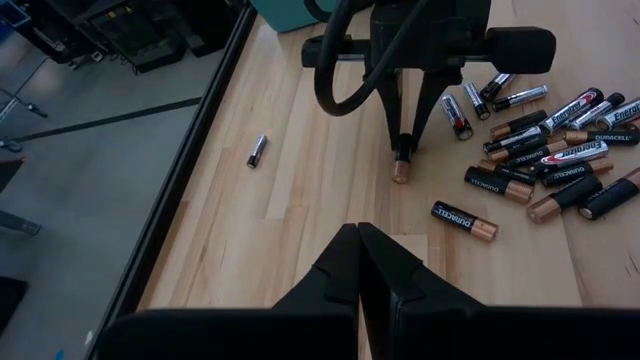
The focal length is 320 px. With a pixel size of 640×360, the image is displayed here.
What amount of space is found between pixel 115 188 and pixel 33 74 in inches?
116.06

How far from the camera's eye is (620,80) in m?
0.263

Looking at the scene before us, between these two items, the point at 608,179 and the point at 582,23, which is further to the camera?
the point at 582,23

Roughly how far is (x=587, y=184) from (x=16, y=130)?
14.237 feet

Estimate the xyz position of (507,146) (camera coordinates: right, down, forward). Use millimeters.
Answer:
(153, -30, 265)

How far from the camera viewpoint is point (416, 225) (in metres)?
0.268

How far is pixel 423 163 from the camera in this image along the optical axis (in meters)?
0.295

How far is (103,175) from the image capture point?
2.111 m

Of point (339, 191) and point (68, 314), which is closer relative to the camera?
point (339, 191)

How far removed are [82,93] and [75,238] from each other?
5.927 feet

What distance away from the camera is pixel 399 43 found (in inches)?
7.46

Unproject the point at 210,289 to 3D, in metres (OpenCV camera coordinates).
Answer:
(-0.109, 0.104, 0.314)

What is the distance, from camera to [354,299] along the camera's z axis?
0.200ft

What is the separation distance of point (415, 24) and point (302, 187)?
0.193 meters

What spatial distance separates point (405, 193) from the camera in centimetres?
28.7

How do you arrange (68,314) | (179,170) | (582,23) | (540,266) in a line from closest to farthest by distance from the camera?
(540,266) < (582,23) < (179,170) < (68,314)

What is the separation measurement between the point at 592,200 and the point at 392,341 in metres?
0.227

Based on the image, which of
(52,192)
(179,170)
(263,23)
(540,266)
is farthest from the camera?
(52,192)

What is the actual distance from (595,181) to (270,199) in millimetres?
274

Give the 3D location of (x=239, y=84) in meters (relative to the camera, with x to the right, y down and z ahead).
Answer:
(-0.124, -0.148, 0.486)

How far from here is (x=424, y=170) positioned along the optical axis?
291 millimetres

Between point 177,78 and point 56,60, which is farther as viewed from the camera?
point 56,60

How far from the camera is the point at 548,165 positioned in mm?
241
